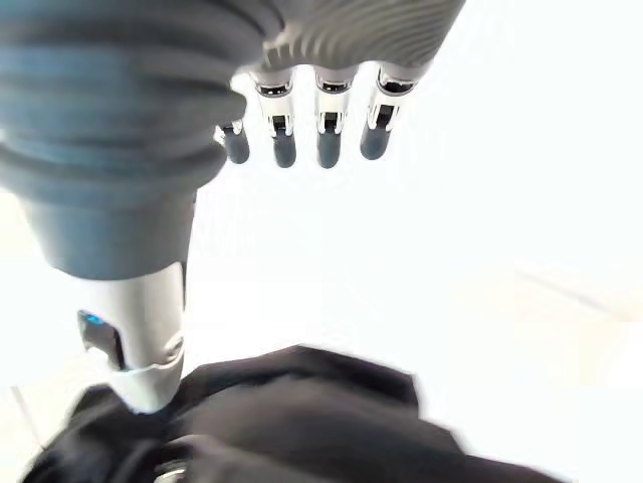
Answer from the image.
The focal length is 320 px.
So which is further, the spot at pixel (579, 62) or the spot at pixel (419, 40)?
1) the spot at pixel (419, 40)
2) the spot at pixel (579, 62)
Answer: 2
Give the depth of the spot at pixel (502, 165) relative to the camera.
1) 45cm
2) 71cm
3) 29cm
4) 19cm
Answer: 1
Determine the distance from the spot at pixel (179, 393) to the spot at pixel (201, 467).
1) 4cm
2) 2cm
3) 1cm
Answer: 1
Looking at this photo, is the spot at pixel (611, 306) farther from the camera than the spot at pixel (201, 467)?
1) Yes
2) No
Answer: 1
